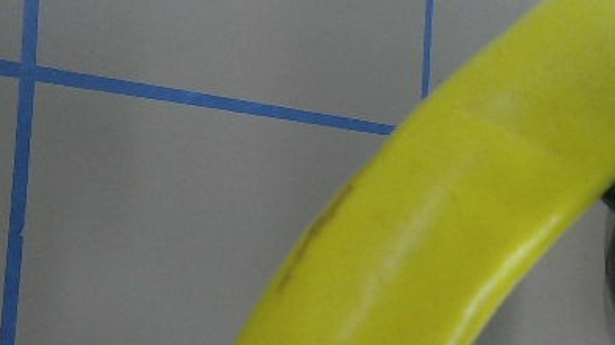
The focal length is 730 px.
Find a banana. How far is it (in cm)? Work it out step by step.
Location: (358, 333)
Opposite edges: (349, 182), (509, 290)
Span in the image = √((509 - 349)² + (290 - 182)²) = 193 px
Actual span ≈ 3.7 cm
Distance from the camera = focal length × actual span / span in the image = 730 × 3.7 / 193 = 14.0 cm
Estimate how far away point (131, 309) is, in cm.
51.2
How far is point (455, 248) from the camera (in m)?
0.137
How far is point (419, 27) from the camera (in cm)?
69.4
